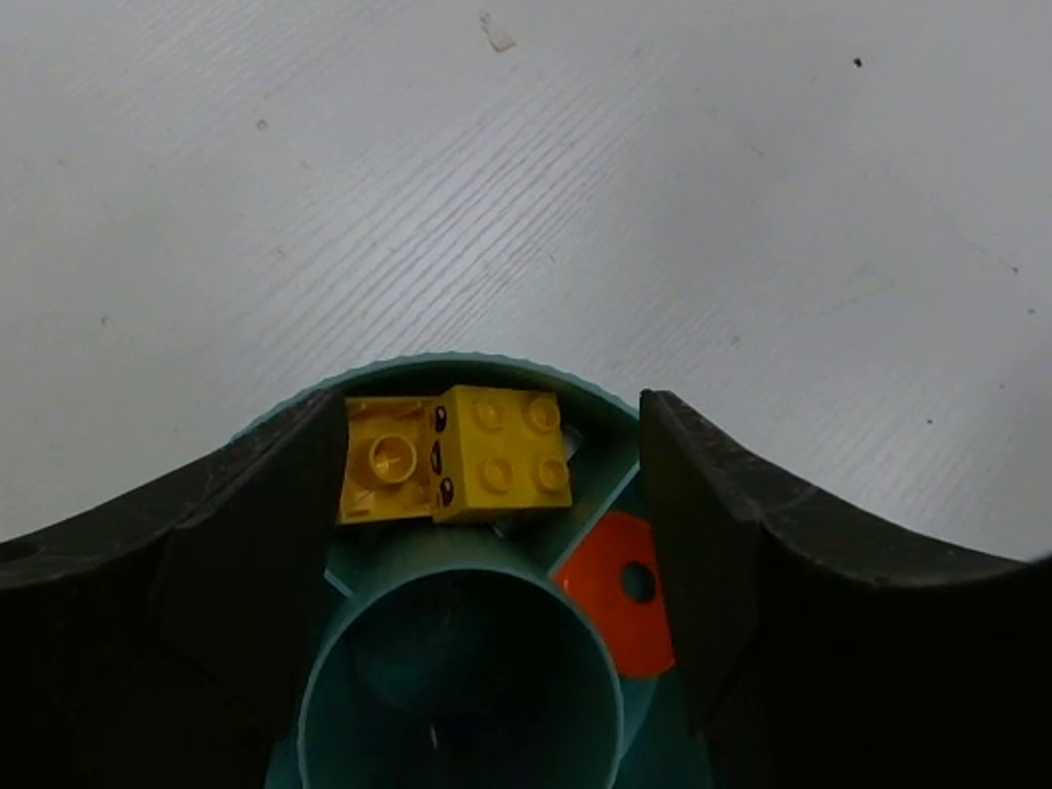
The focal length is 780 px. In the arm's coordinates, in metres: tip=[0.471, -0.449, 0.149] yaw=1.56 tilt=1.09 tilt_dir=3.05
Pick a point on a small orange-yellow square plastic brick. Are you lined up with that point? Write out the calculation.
Small orange-yellow square plastic brick: pixel (497, 445)
Going straight down, the gripper lands at: (474, 419)
Gap right in the picture ≈ 0.005 m
Gap up in the picture ≈ -0.006 m
Picture right, in the arm's axes = (cos(yaw), sin(yaw)) = (cos(1.56), sin(1.56)) = (0.011, 1.000)
Picture up, in the arm's axes = (-sin(yaw), cos(yaw)) = (-1.000, 0.011)
Move = gap right × picture right + gap up × picture up = 0.005 × (0.011, 1.000) + (-0.006) × (-1.000, 0.011) = (0.006, 0.005) m
Target = tip + move = (0.471, -0.449) + (0.006, 0.005) = (0.477, -0.444) m
Distance to move = √(0.006² + 0.005²) = 0.008 m
Lined up (within 0.02 m)? 0.008 < 0.02, so yes
